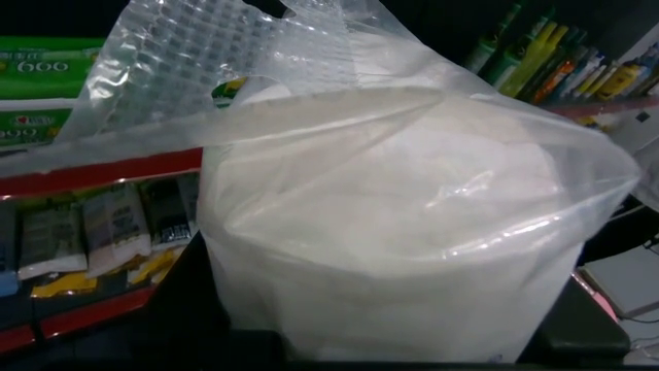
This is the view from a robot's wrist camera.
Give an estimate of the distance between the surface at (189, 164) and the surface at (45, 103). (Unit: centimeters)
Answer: 15.3 cm
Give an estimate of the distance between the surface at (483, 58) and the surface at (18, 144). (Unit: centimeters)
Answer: 78.9 cm
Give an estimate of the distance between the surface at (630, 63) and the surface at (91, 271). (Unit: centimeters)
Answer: 169.8 cm
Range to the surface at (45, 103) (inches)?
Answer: 11.4 in
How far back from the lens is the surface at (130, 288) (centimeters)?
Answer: 66.9 cm
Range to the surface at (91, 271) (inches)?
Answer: 25.0 in
